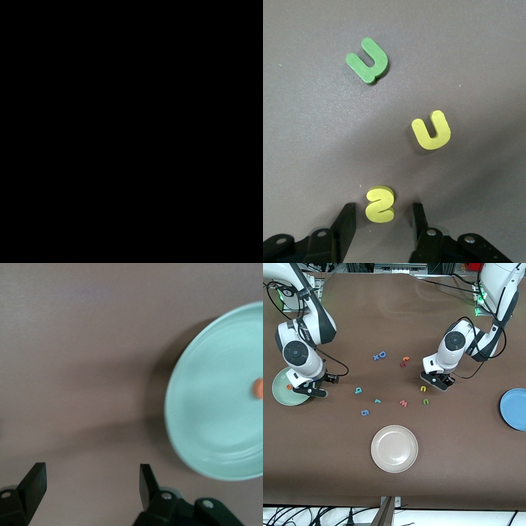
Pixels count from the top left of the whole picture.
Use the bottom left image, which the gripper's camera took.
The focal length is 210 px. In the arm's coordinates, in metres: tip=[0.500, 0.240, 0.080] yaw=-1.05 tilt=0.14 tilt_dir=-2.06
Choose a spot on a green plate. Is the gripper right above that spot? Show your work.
Green plate: pixel (216, 422)
Going straight down, the gripper lands at: (92, 429)
Gap right in the image ≈ 0.148 m
Gap up in the image ≈ 0.004 m
Image right, in the arm's axes = (cos(yaw), sin(yaw)) = (cos(-1.05), sin(-1.05)) = (0.498, -0.867)
Image up, in the arm's axes = (-sin(yaw), cos(yaw)) = (0.867, 0.498)
Move = gap right × image right + gap up × image up = 0.148 × (0.498, -0.867) + 0.004 × (0.867, 0.498) = (0.077, -0.126) m
Target = tip + move = (0.500, 0.240) + (0.077, -0.126) = (0.577, 0.114) m
Length of the move = √(0.077² + (-0.126)²) = 0.148 m
Lined up (within 0.02 m)? 0.148 ≥ 0.02, so no
